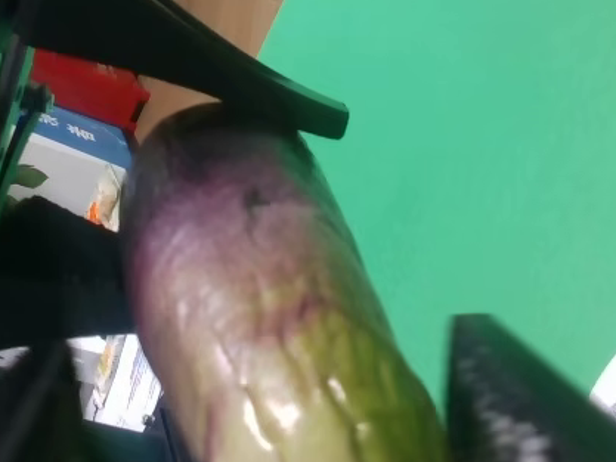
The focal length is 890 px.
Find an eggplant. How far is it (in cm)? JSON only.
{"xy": [281, 368], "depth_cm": 10.8}
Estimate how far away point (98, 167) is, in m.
2.573
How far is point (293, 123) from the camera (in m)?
0.206
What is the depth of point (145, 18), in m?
0.193
